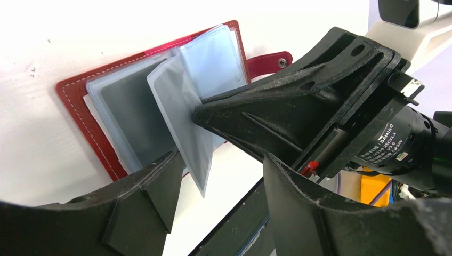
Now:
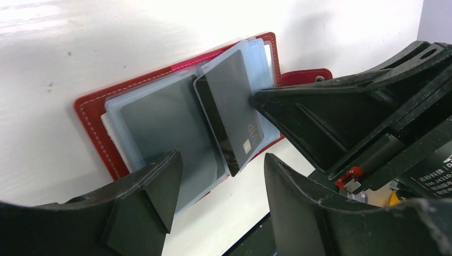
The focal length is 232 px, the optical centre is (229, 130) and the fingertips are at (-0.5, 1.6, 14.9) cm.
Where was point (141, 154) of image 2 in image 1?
[126, 137]
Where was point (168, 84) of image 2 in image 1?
[143, 67]
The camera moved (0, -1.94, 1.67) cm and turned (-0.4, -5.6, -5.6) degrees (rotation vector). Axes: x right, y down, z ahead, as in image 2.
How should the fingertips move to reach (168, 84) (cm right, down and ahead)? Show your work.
Match in image 1: (143, 67)
Lens distortion: small
Without the rotation = (143, 67) rotated by (0.4, 5.6, 5.6) degrees = (174, 60)
Parallax in y = 60 - 84 = -24 px
Pixels from centre = 60 - 130 = -70 px
Depth = (focal length * move down - pixels from centre * move ahead) / parallax = (232 * (-1.94) - (-70) * 1.67) / (-24) = (-450.08 - (-116.9)) / (-24) = -333.18 / (-24) = 13.9 cm
Right of the camera = (x - centre x) * depth / focal length = (168 - 229) * 13.9 / 232 = -3.7 cm
Down from the camera = (y - centre y) * depth / focal length = (84 - 130) * 13.9 / 232 = -2.8 cm
Offset = (right, down, depth) - fingertips = (-3.7, -2.8, 13.9) - (-0.5, 1.6, 14.9) = (-3.2, -4.4, -1.0) cm
Between the fingers? no
